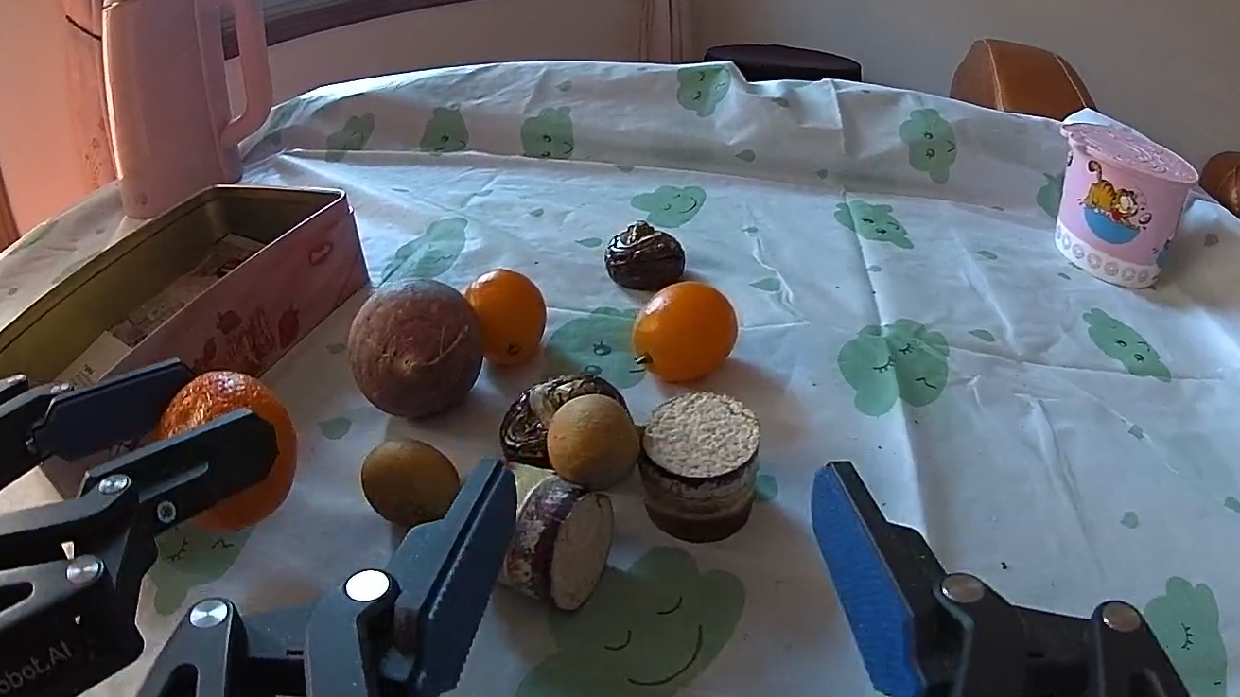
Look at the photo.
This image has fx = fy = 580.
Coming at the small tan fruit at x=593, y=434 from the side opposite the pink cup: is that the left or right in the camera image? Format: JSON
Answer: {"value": "left"}
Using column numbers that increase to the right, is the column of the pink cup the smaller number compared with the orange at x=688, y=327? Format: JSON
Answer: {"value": "no"}
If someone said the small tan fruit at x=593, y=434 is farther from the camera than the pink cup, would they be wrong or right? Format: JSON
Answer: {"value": "wrong"}
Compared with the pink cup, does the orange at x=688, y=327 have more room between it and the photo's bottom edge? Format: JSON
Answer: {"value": "no"}
